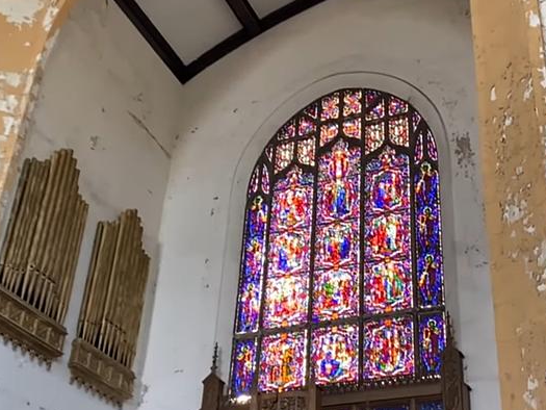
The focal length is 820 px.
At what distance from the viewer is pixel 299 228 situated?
992 centimetres

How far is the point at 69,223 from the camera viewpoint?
8.66m

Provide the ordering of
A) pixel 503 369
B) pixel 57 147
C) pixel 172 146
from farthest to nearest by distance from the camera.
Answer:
pixel 172 146 → pixel 57 147 → pixel 503 369

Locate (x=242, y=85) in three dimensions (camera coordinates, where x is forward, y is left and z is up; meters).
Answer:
(11.18, 0.40, 1.61)

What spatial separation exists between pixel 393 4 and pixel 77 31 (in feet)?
13.3

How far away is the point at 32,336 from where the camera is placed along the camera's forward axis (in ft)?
25.3

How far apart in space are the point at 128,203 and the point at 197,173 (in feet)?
3.82

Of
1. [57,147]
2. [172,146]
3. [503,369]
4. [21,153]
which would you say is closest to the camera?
[503,369]

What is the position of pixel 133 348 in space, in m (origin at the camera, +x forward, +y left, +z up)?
(9.32, 1.56, -1.60)

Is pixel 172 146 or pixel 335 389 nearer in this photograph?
pixel 335 389

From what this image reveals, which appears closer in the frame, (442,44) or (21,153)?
(21,153)

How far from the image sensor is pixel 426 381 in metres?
8.04

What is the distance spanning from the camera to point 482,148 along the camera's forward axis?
4.76 metres

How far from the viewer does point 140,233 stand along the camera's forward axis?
9.91m

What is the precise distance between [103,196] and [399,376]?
12.7ft

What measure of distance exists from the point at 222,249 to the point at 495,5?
5503mm

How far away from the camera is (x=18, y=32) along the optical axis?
26.1 ft

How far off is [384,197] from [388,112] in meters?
1.24

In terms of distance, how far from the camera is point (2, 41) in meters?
7.87

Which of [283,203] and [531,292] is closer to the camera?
[531,292]

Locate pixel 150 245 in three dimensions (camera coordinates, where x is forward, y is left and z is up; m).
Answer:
(10.17, 1.50, -0.49)

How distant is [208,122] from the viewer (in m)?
11.1

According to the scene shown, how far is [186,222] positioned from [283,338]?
2.13 meters
